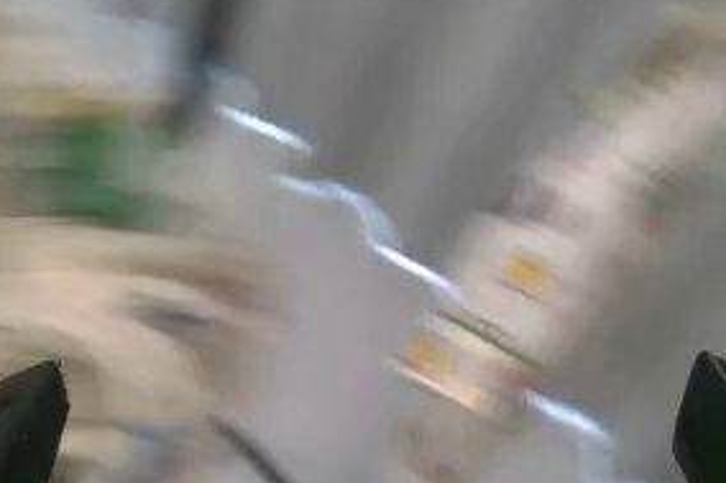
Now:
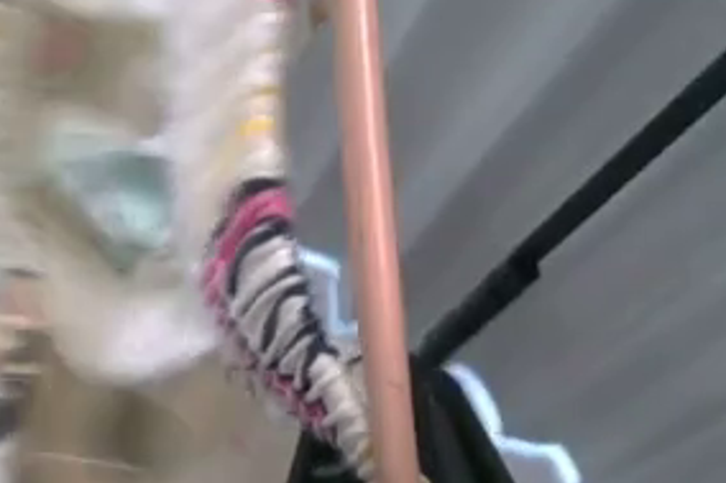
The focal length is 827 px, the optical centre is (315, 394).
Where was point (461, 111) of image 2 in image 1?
out of view
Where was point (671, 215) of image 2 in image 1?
out of view
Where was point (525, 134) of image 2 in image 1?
out of view
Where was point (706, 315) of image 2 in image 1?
out of view
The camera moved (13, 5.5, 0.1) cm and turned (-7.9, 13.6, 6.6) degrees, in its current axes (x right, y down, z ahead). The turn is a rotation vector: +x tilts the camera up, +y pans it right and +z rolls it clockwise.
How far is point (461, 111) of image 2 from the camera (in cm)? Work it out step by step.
Match in image 1: out of view, so can't triangulate
Depth ≈ 118.7 cm
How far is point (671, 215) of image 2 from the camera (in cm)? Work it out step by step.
Match in image 1: out of view, so can't triangulate
Depth ≈ 116.1 cm
